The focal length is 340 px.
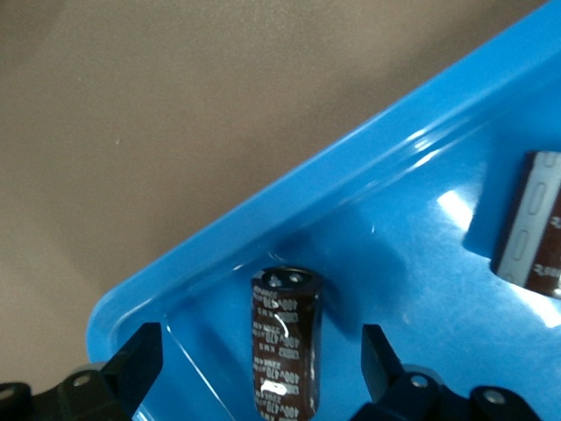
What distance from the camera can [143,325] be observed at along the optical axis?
0.471 ft

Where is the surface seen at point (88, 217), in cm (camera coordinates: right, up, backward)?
(-9.8, -0.1, -16.9)

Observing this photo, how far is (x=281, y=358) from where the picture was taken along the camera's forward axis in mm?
133

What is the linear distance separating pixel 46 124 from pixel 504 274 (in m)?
0.206

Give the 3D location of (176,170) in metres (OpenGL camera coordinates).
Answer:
(-0.049, 0.020, -0.155)

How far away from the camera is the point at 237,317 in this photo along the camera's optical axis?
0.163 metres

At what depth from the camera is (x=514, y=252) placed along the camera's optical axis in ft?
0.376

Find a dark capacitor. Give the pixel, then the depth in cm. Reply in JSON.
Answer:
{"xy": [287, 342], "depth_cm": 13.1}

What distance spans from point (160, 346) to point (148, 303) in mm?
27

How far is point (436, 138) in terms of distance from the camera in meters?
0.128

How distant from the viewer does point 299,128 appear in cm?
14.1

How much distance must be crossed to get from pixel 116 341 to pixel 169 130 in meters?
0.095

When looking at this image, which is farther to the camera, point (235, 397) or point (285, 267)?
point (235, 397)

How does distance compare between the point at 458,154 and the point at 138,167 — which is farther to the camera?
the point at 138,167

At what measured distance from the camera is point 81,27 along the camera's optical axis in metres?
0.148

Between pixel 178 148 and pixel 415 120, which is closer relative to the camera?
pixel 415 120

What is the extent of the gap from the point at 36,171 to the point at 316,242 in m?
0.144

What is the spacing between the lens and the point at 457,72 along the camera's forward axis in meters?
0.098
